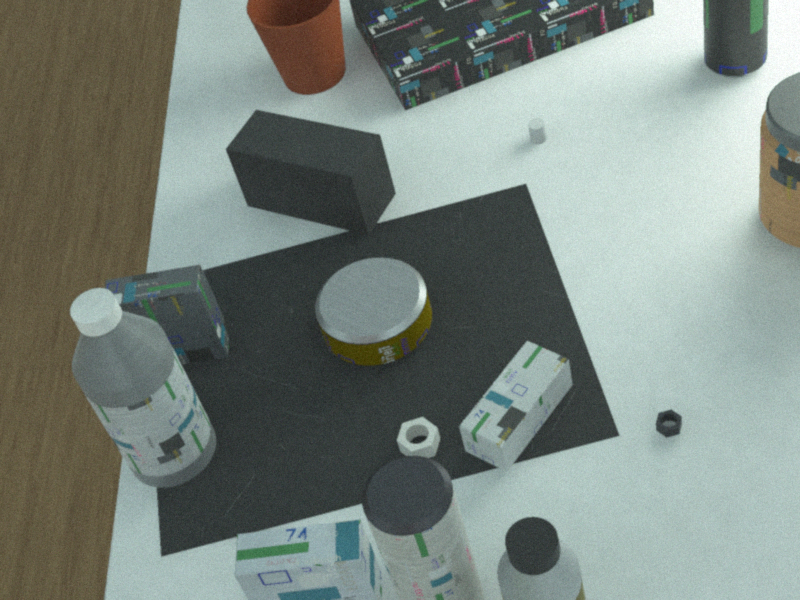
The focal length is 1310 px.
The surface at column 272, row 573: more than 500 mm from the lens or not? Yes
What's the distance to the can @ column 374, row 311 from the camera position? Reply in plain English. I'd estimate 971 mm.
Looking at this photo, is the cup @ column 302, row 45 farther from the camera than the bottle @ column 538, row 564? Yes
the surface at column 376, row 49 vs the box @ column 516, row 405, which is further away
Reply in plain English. The surface at column 376, row 49 is more distant.
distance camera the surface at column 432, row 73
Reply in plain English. The depth is 1150 mm.
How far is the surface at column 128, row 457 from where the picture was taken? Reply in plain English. 926 mm or so.
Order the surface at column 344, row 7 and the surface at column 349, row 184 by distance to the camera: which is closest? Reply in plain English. The surface at column 349, row 184 is closest.
